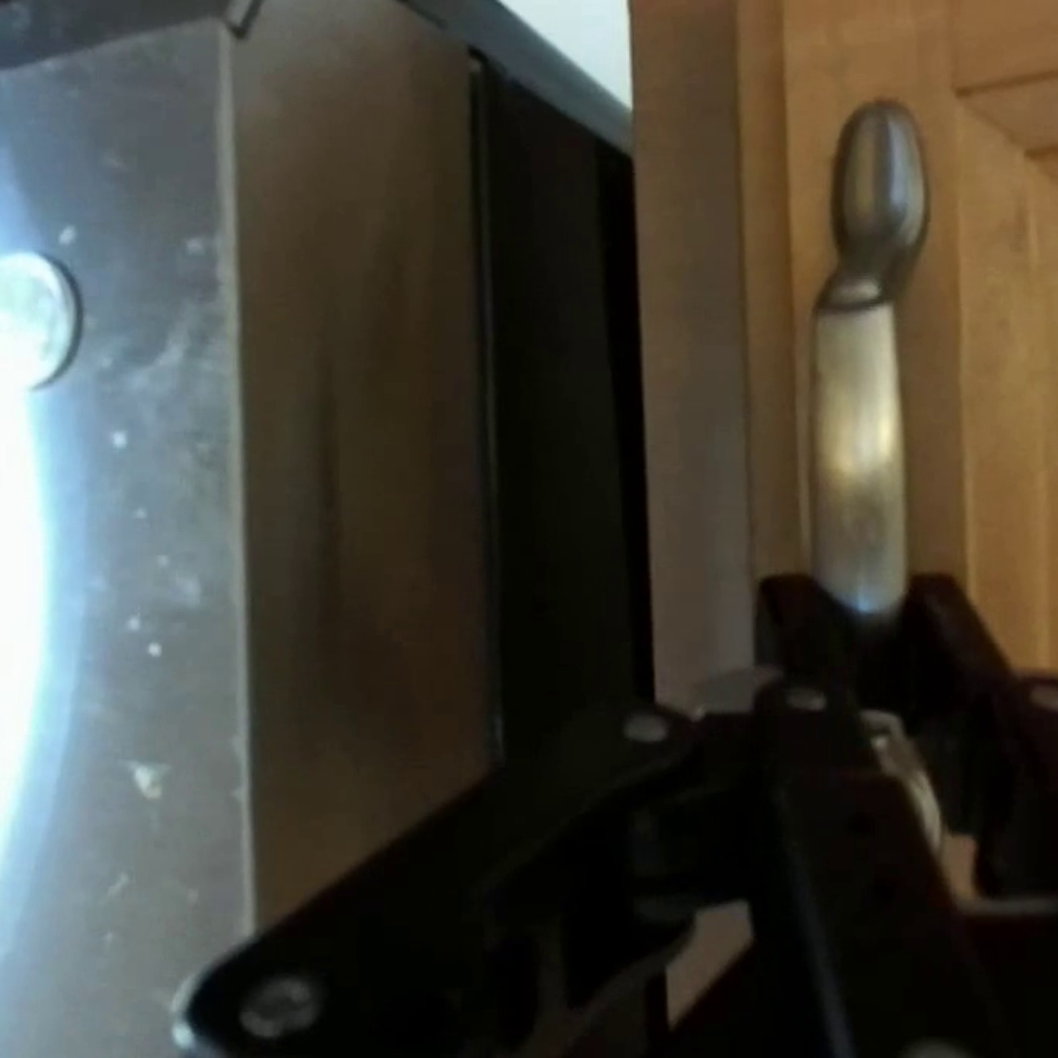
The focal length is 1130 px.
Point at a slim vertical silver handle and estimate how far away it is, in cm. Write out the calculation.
Position in the image: (858, 495)
Opposite edges: (851, 611), (880, 102)
Apparent span = √((880 - 851)² + (611 - 102)²) = 510 px
True span ≈ 7.6 cm
Distance from the camera = focal length · true span / apparent span = 1130 · 7.6 / 510 = 16.8 cm
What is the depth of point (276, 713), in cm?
14.8
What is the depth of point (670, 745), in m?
0.12
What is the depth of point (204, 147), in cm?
14.4
